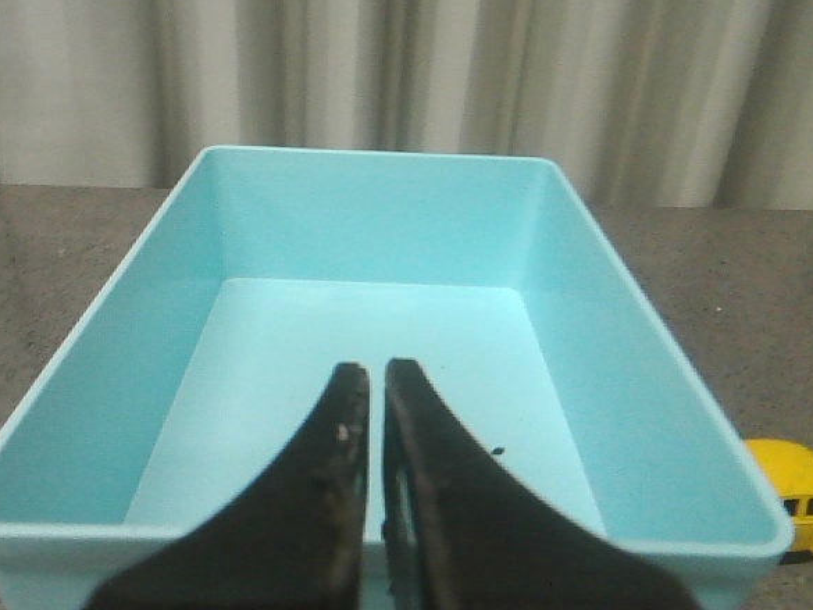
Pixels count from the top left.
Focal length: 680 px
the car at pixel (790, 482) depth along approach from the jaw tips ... 15.2 centimetres
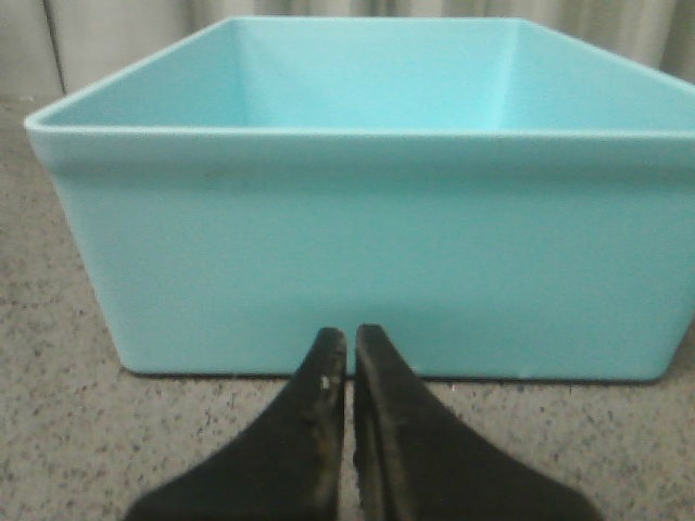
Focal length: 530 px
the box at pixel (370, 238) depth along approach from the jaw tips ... 7.0 centimetres
